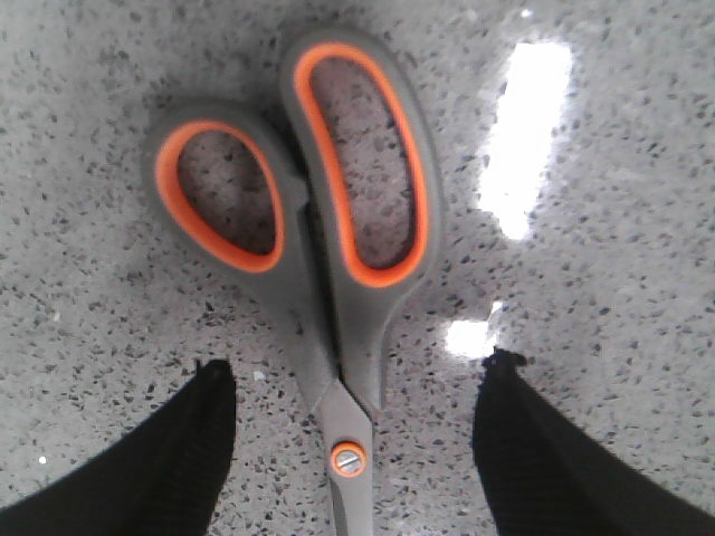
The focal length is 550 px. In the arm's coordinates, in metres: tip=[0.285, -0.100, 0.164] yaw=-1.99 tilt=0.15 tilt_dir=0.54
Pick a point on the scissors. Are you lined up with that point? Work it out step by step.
Scissors: pixel (339, 367)
Where the gripper would land: (371, 326)
Gap right in the picture: about -0.010 m
Gap up in the picture: about -0.015 m
Picture right, in the arm's axes = (cos(yaw), sin(yaw)) = (cos(-1.99), sin(-1.99)) = (-0.407, -0.913)
Picture up, in the arm's axes = (-sin(yaw), cos(yaw)) = (0.913, -0.407)
Move = gap right * picture right + gap up * picture up = -0.010 * (-0.407, -0.913) + (-0.015) * (0.913, -0.407) = (-0.010, 0.015) m
New position = tip + move = (0.285, -0.100) + (-0.010, 0.015) = (0.275, -0.085) m
Length of the move = sqrt((-0.010)^2 + 0.015^2) = 0.018 m
Lined up (within 0.02 m)? 0.018 < 0.02, so yes
